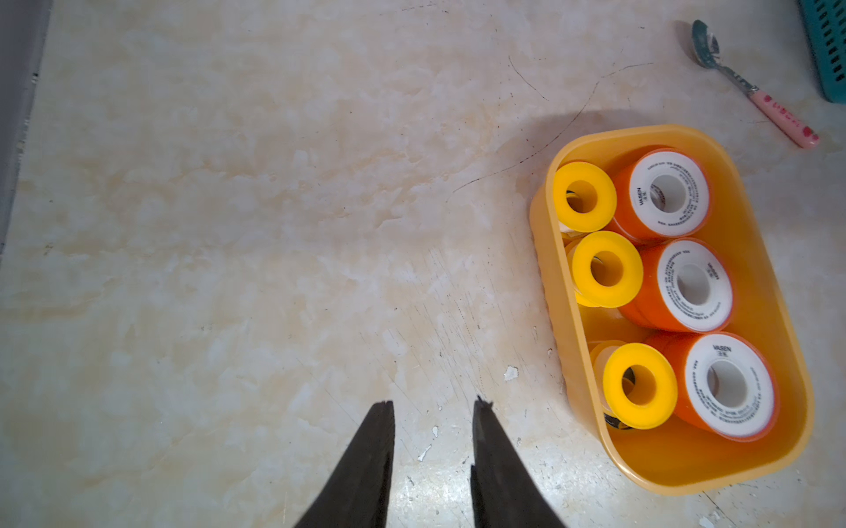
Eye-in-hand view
Could you say whether the yellow roll located at 603,259 or the sealing tape located at 662,188 is closer to the end effector tips?
The yellow roll sits closer.
What's the forward offset of the orange roll located at 729,404 from the fingertips along the tool axis, in centimetres?
Around 8.6 cm forward.
From the wrist camera, does the orange roll located at 729,404 show up left or right of the gripper?
The orange roll located at 729,404? right.
